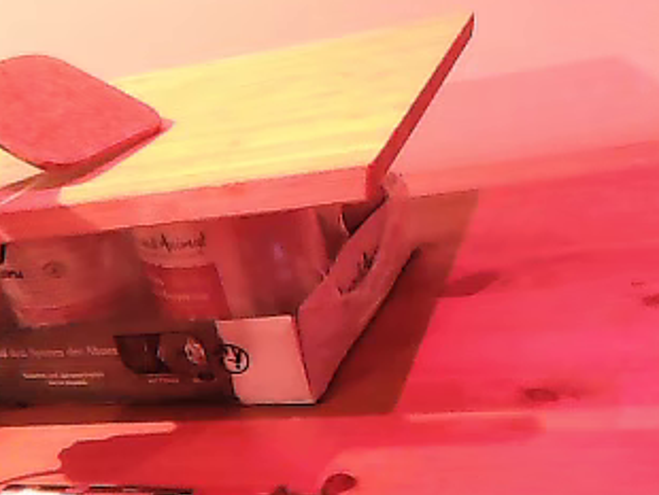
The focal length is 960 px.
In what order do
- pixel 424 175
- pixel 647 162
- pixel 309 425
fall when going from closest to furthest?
pixel 309 425 → pixel 647 162 → pixel 424 175

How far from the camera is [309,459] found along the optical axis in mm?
460

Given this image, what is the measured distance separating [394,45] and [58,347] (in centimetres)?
27.7

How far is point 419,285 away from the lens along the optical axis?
2.002 feet

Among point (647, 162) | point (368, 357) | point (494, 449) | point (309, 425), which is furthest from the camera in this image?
point (647, 162)

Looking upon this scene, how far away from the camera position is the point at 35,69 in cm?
57.4

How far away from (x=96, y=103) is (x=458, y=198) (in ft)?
0.962

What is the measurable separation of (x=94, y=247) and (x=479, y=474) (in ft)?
0.820

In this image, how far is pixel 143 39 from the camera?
0.809 meters

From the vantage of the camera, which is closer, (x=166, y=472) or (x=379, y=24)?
(x=166, y=472)

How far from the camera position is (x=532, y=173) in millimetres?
747

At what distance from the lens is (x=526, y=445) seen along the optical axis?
43.3 cm

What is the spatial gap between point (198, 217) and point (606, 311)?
23.1 cm

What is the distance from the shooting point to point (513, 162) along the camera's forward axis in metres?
0.781

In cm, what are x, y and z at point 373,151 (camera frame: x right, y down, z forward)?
(1.9, -4.2, 42.7)

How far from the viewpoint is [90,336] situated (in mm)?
541

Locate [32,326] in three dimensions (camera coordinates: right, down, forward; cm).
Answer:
(-17.5, 4.6, 56.1)

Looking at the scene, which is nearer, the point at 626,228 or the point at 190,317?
the point at 190,317

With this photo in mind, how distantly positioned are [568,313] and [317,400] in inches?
5.79

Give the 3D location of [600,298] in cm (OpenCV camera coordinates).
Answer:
(15.0, 2.9, 54.3)

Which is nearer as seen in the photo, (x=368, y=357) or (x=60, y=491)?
(x=60, y=491)

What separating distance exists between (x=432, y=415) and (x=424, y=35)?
26.3 cm

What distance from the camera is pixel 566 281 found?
572 millimetres
